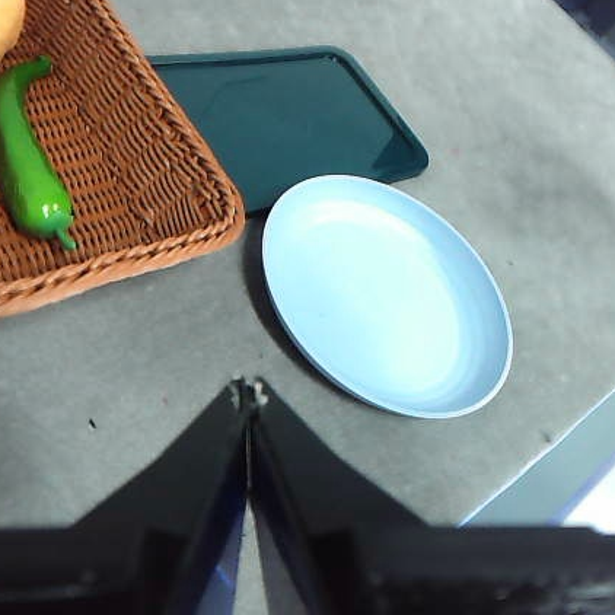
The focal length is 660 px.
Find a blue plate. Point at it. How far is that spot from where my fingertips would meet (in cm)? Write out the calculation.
Where the fingertips would meet: at (248, 399), depth ≈ 13.3 cm
Blue plate: at (388, 300), depth ≈ 48.9 cm
Forward = object depth − fingertip depth = 48.9 − 13.3 = 35.6 cm
Right of the fingertips ≈ 10.3 cm
Down from the fingertips ≈ -0.1 cm
Straight-line distance = √(forward² + right² + down²) = √(35.6² + 10.3² + (-0.1)²) = 37.1 cm
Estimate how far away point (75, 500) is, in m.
0.326
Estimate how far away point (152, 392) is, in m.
0.375
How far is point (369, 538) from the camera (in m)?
0.056
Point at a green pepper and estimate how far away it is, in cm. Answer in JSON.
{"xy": [38, 203], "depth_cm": 36.5}
